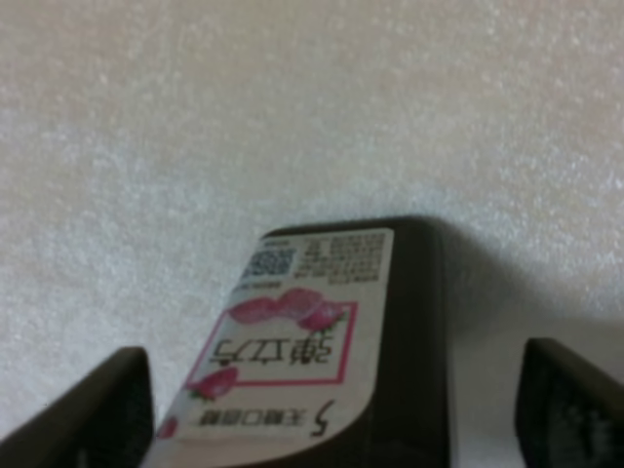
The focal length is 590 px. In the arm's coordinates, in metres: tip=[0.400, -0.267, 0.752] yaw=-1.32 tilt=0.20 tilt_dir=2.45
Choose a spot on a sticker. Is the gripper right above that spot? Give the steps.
Sticker: at (283, 375)
Where the gripper would land: (346, 310)
Offset right in the image ≈ -0.004 m
Offset up in the image ≈ 0.025 m, ignoring height (the point only appears below the landing spot because of the viewpoint)
Image right, in the arm's axes = (cos(yaw), sin(yaw)) = (cos(-1.32), sin(-1.32)) = (0.248, -0.969)
Image up, in the arm's axes = (-sin(yaw), cos(yaw)) = (0.969, 0.248)
Move = offset right · image right + offset up · image up = -0.004 · (0.248, -0.969) + 0.025 · (0.969, 0.248) = (0.023, 0.010) m
Target = tip + move = (0.400, -0.267) + (0.023, 0.010) = (0.423, -0.257) m
Distance to move = √(0.023² + 0.010²) = 0.025 m
Lined up (within 0.02 m)? 0.025 ≥ 0.02, so no
